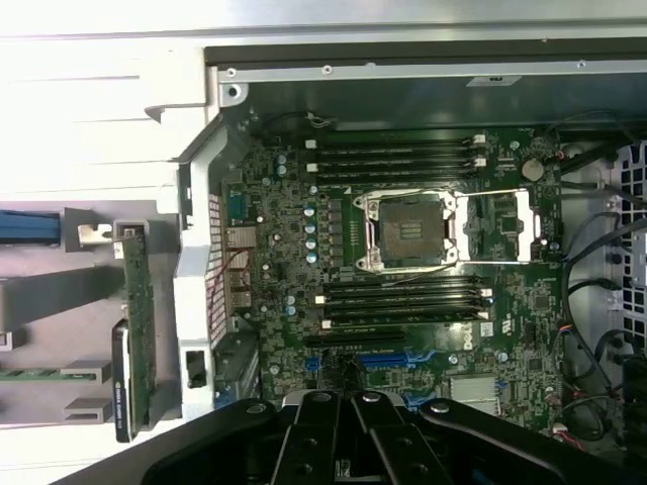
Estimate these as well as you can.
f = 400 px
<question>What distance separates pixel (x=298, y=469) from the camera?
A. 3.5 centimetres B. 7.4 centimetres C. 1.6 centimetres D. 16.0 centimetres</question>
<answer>B</answer>
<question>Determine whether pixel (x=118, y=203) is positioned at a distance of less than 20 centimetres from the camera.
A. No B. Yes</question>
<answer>A</answer>
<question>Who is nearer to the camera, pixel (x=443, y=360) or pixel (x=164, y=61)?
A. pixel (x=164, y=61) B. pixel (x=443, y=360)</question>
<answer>A</answer>
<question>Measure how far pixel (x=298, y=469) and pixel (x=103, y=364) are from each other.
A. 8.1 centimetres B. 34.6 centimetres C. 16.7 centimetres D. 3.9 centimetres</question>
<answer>B</answer>
